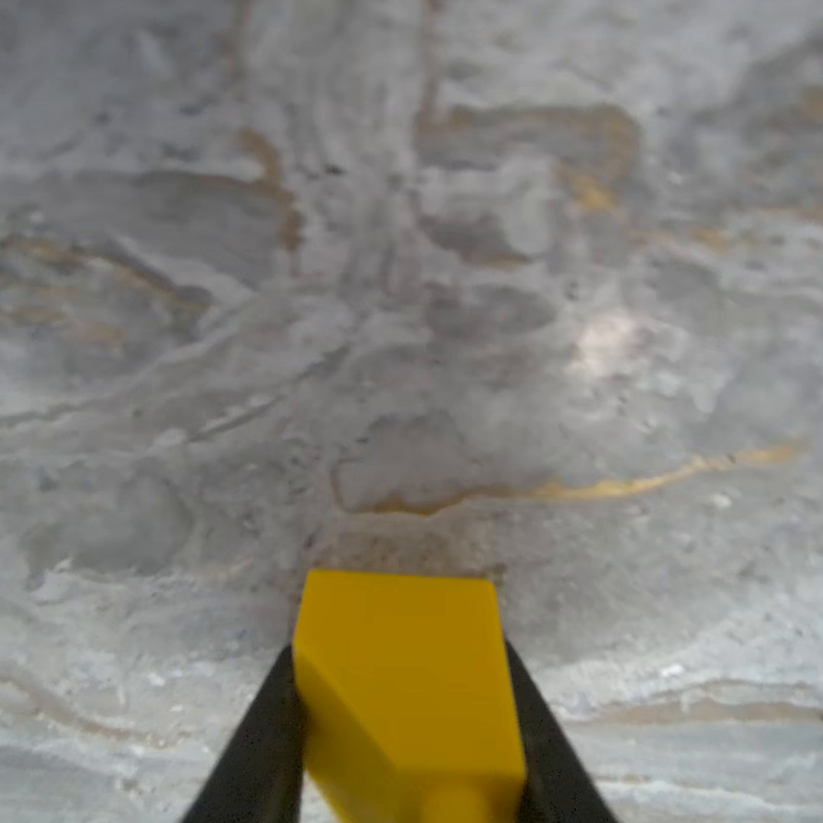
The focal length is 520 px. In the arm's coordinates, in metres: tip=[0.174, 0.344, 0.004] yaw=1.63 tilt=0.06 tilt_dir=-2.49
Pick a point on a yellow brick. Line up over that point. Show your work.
Yellow brick: pixel (403, 725)
Going straight down, the gripper lands at: (403, 674)
Error right in the image ~ 0.000 m
Error up in the image ~ 0.016 m, after correcting for the viewing angle (in raw pixels, the point is below the landing spot)
Image right, in the arm's axes = (cos(yaw), sin(yaw)) = (cos(1.63), sin(1.63)) = (-0.059, 0.998)
Image up, in the arm's axes = (-sin(yaw), cos(yaw)) = (-0.998, -0.059)
Move = error right * image right + error up * image up = 0.000 * (-0.059, 0.998) + 0.016 * (-0.998, -0.059) = (-0.016, -0.001) m
New position = tip + move = (0.174, 0.344) + (-0.016, -0.001) = (0.158, 0.343) m
Distance to move = sqrt((-0.016)**2 + (-0.001)**2) = 0.016 m
Lined up to begin with (within 0.02 m)? 0.016 < 0.02, so yes
